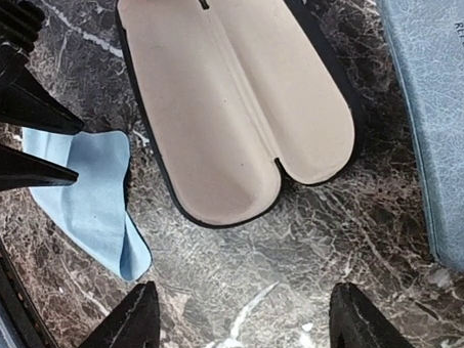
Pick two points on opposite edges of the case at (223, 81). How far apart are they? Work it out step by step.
Physical size ≈ 9.5 cm
Endpoints: (145, 123), (320, 31)
Size in pixels = √((320 − 145)² + (123 − 31)²) = 198 px
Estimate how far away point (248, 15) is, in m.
0.203
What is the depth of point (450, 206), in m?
0.129
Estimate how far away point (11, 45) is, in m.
0.099
